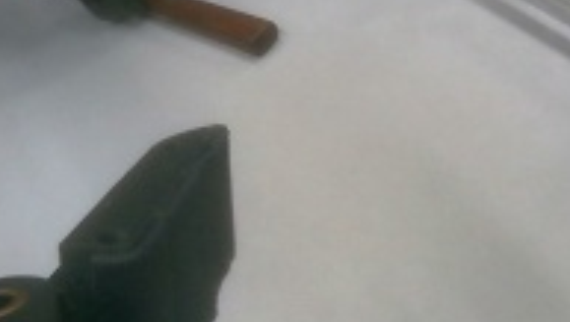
1. How far does the point at (456,184) lie from the point of view of this shot?
Roughly 210 mm.
2. Estimate the real-world distance between the point at (323,125) and the point at (456,184).
Roughly 58 mm.
3. From the camera's point of view, is the point at (500,246) more than 100 mm away? Return a boolean.
True
4. I'd like the distance from the camera to the point at (16,54).
Roughly 333 mm.
5. distance camera the point at (4,104)
Roughly 311 mm.
6. the depth at the point at (556,163)?
Roughly 202 mm.
7. What's farther from the viewpoint: the point at (305,22) or the point at (323,125)?
The point at (305,22).
